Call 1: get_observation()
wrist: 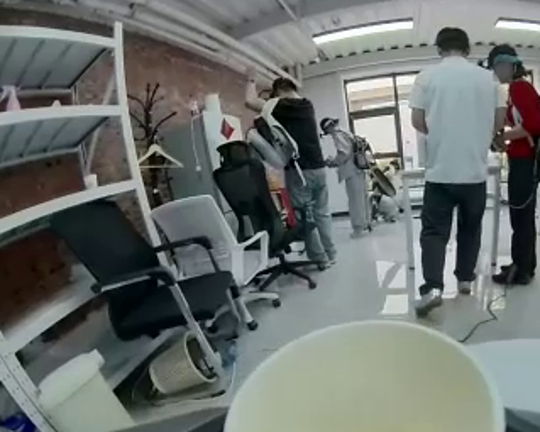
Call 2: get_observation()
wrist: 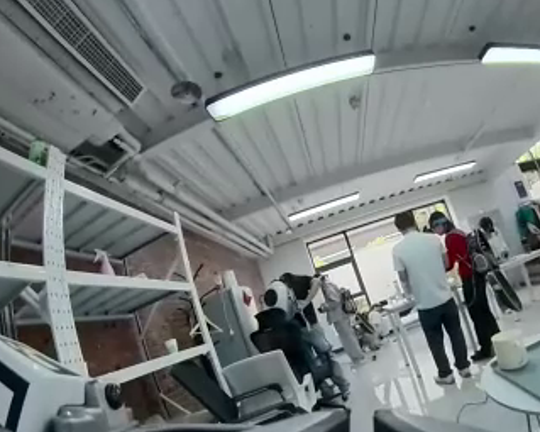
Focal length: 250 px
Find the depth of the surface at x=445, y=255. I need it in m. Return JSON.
{"result_m": 1.78}

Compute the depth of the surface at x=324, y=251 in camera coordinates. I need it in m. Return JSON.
{"result_m": 4.43}

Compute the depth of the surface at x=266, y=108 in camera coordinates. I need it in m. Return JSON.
{"result_m": 2.55}

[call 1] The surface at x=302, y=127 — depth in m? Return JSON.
{"result_m": 2.04}

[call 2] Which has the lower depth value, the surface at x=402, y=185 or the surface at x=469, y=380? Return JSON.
{"result": "surface at x=469, y=380"}

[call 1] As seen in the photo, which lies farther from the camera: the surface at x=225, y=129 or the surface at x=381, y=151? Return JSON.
{"result": "surface at x=381, y=151"}

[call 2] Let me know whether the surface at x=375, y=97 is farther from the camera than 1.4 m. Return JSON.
{"result": true}

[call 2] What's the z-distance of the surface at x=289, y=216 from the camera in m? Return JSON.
{"result_m": 4.16}

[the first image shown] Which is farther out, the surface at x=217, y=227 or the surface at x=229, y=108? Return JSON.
{"result": "surface at x=229, y=108"}

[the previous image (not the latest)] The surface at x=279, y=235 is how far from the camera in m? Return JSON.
{"result_m": 1.88}

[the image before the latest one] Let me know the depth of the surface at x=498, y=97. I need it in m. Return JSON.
{"result_m": 0.99}

